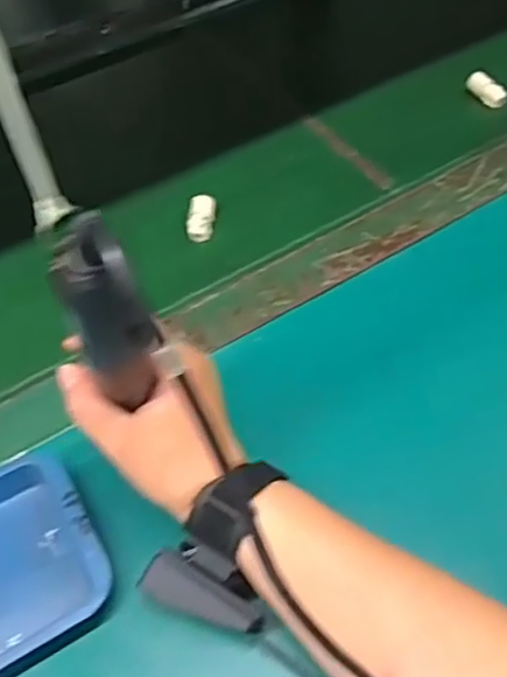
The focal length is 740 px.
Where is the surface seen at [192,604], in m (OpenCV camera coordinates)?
(-0.034, 0.151, 0.425)

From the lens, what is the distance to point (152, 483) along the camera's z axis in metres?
0.412

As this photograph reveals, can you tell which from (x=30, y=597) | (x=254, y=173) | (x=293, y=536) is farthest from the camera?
(x=254, y=173)

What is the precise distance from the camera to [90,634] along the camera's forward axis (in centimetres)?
44.5

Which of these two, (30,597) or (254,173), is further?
(254,173)

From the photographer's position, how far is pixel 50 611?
45.6cm

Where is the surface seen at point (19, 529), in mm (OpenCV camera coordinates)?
(-150, 123, 489)

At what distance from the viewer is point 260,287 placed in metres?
0.599

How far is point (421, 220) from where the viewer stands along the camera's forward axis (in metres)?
0.619

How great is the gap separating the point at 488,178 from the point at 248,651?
0.455 metres

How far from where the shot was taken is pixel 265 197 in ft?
2.273

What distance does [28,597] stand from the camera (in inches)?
18.25

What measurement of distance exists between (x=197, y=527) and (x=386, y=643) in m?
0.120

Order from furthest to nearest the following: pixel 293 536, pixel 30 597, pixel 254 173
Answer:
1. pixel 254 173
2. pixel 30 597
3. pixel 293 536

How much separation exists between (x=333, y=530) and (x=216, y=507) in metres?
0.066

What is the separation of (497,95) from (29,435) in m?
0.544

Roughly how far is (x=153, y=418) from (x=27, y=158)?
18.6 cm

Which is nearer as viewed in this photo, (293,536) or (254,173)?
(293,536)

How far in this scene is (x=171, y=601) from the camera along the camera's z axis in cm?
42.5

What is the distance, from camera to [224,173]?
2.301 feet

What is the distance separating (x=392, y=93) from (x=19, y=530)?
1.885 feet

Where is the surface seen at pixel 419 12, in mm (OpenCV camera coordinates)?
(249, -488, 1083)
